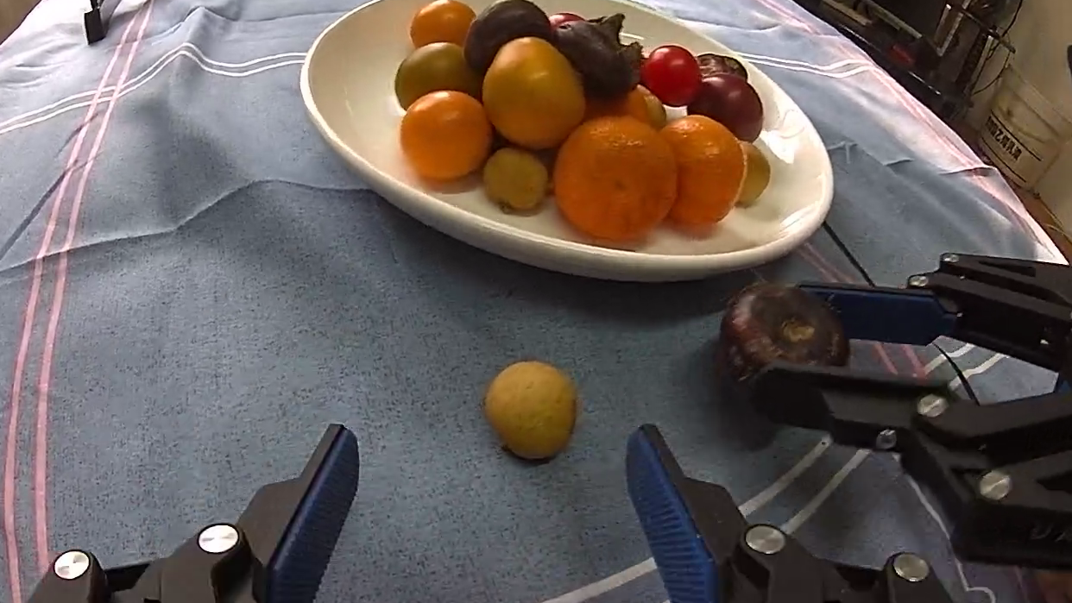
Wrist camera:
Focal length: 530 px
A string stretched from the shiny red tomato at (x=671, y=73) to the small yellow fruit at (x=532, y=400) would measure 180 millimetres.
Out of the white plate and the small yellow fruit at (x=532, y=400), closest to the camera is the small yellow fruit.
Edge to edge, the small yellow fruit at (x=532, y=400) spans 24 millimetres.
